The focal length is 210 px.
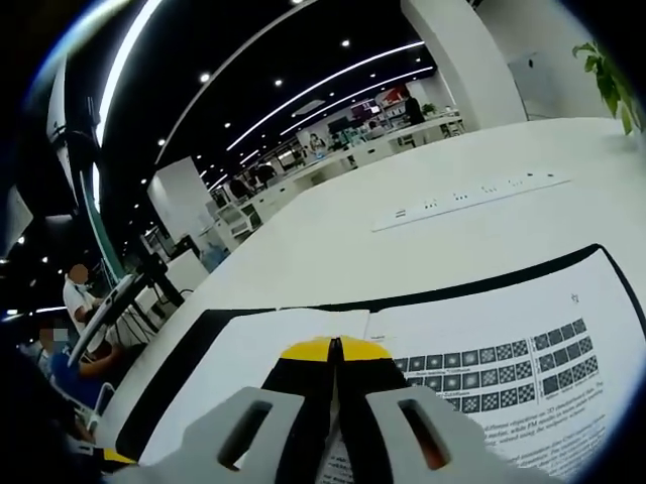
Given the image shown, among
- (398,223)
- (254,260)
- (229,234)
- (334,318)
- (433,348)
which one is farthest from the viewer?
(229,234)

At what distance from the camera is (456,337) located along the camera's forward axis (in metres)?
0.087

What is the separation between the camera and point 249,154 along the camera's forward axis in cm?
523.0

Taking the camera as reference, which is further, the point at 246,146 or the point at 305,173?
the point at 246,146

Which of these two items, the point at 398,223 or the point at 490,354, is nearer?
the point at 490,354

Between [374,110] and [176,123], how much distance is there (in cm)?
404.3

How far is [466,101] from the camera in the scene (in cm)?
156.8

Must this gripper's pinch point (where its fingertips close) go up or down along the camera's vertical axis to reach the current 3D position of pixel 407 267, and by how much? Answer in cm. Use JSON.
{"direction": "up", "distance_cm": 4.5}

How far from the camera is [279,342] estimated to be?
15.4cm

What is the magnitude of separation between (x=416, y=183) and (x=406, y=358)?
12.70 inches

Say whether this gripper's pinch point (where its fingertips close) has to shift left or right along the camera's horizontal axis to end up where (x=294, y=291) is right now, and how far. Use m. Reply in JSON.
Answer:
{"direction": "left", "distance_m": 0.044}

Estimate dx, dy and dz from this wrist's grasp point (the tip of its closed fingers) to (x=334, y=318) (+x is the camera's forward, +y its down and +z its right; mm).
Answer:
(22, -11, -2)

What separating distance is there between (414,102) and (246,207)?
11.804 ft

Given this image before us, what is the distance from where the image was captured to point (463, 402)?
57 mm

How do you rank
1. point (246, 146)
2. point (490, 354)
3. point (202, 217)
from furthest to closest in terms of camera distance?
point (246, 146) → point (202, 217) → point (490, 354)

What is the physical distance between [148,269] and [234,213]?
2.785 m

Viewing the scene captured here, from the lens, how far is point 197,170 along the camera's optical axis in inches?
161.63

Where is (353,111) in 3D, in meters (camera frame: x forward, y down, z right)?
(4.115, -3.087, 0.513)

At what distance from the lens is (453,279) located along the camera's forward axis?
0.131 metres

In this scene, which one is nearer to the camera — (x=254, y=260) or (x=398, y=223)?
(x=398, y=223)

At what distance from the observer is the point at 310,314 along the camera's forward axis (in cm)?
16.9

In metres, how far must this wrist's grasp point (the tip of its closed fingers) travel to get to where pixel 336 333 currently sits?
0.009

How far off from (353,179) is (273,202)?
2055mm

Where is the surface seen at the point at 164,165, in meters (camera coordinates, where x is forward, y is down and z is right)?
(3.498, -1.867, -3.824)

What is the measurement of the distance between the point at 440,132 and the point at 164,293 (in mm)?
4792

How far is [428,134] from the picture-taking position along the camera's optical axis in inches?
142.22

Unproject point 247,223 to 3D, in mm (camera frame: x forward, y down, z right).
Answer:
(2871, -343, -1189)
